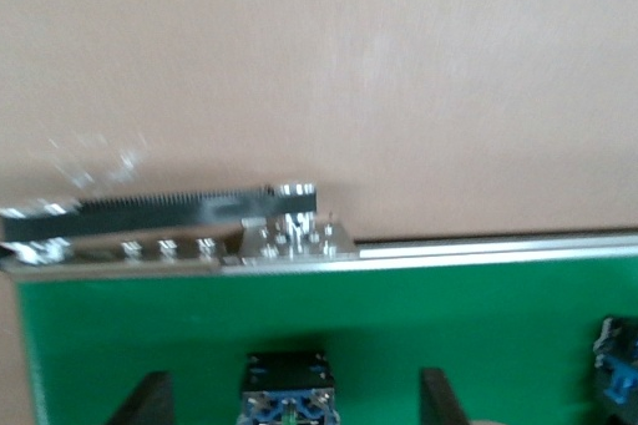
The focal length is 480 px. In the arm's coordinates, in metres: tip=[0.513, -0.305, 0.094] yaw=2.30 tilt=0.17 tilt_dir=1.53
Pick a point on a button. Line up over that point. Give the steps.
Button: at (289, 418)
Spot straight below the gripper: (292, 339)
Error right in the image ≈ -0.003 m
Error up in the image ≈ -0.019 m
Image right, in the arm's axes = (cos(yaw), sin(yaw)) = (cos(2.30), sin(2.30)) = (-0.666, 0.746)
Image up, in the arm's axes = (-sin(yaw), cos(yaw)) = (-0.746, -0.666)
Move = error right × image right + error up × image up = -0.003 × (-0.666, 0.746) + (-0.019) × (-0.746, -0.666) = (0.016, 0.010) m
New position = tip + move = (0.513, -0.305) + (0.016, 0.010) = (0.529, -0.295) m
Length of the move = √(0.016² + 0.010²) = 0.019 m
Lined up before the move (within 0.02 m)? 0.019 < 0.02, so yes
